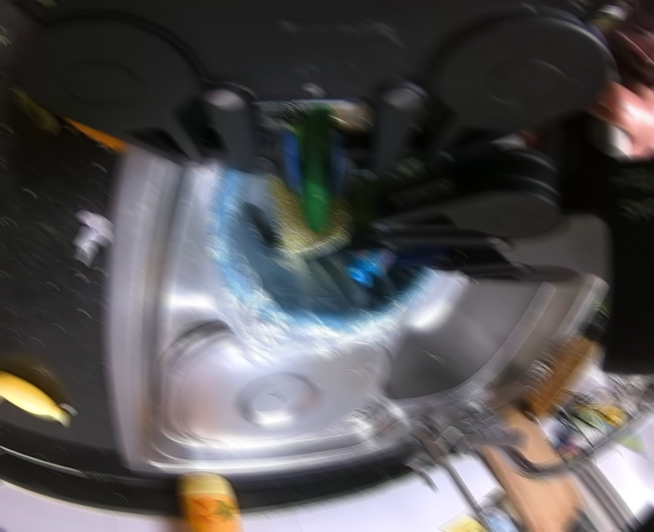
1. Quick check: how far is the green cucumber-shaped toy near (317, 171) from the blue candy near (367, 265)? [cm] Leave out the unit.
9.8
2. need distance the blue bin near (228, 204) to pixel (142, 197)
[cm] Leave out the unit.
4.4
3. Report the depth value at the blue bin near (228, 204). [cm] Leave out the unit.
14.5
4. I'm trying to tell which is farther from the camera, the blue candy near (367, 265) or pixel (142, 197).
blue candy near (367, 265)
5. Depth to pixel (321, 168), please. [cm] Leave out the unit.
12.1
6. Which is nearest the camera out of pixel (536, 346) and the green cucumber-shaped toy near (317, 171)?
green cucumber-shaped toy near (317, 171)
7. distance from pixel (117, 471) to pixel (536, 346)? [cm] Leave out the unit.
87.5
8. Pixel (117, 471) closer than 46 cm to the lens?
yes
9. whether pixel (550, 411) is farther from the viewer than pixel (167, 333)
yes
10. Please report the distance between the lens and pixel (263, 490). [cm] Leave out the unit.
29.5
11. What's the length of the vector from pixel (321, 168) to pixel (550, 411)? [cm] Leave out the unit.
79.6
